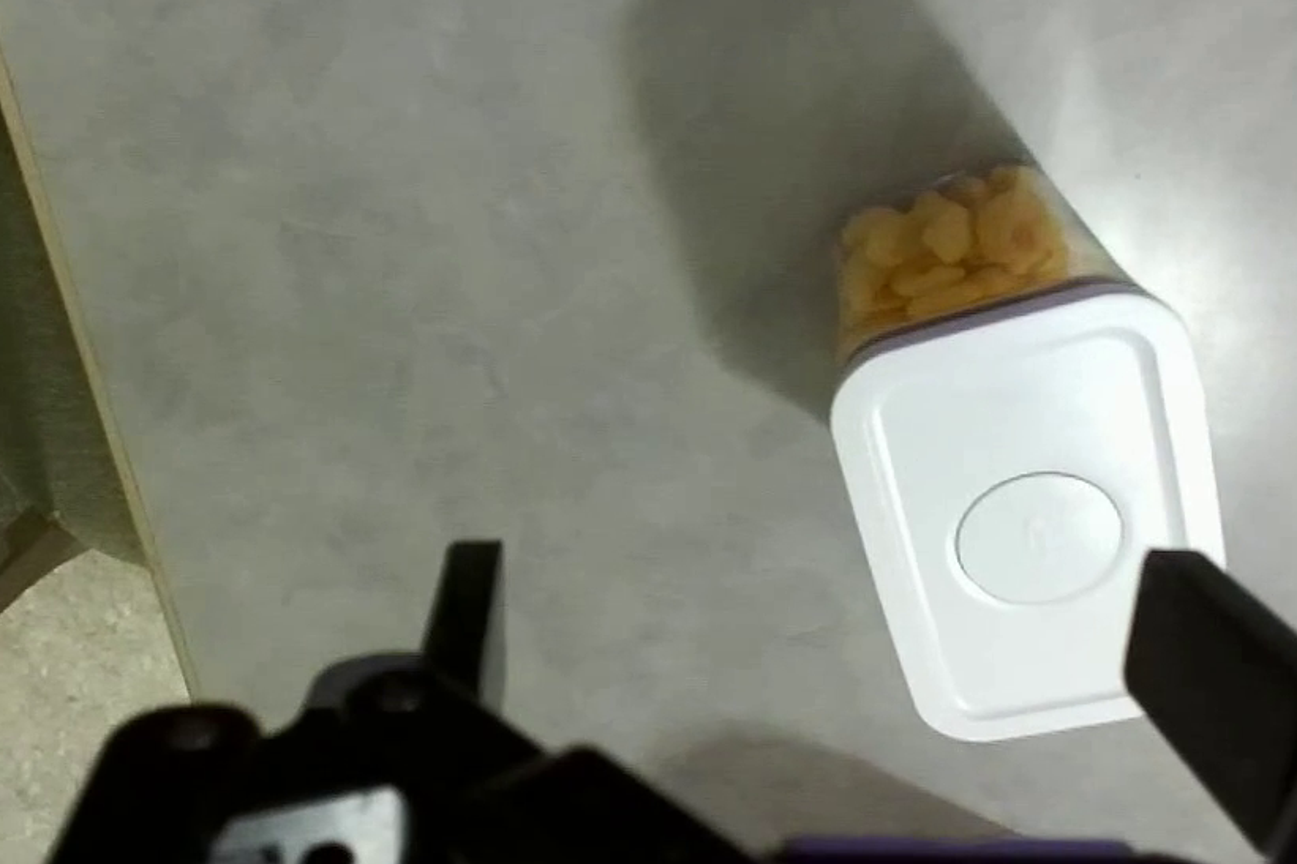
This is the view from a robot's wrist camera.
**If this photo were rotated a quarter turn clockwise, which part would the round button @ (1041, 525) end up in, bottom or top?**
bottom

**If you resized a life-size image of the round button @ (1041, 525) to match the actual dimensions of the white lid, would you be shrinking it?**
no

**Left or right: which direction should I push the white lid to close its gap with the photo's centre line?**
left

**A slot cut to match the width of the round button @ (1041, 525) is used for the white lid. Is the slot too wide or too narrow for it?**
too narrow

